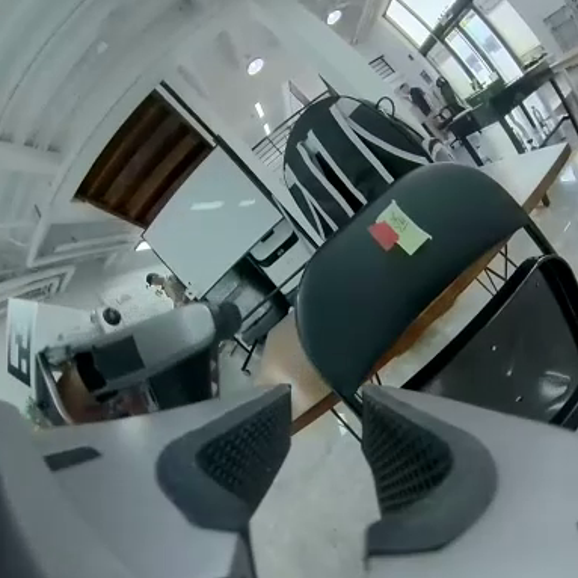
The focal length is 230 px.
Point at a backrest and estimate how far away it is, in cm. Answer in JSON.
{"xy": [359, 293], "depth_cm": 33.8}
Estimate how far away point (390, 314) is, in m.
0.335
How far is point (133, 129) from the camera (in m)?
1.517
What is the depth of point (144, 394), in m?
0.105
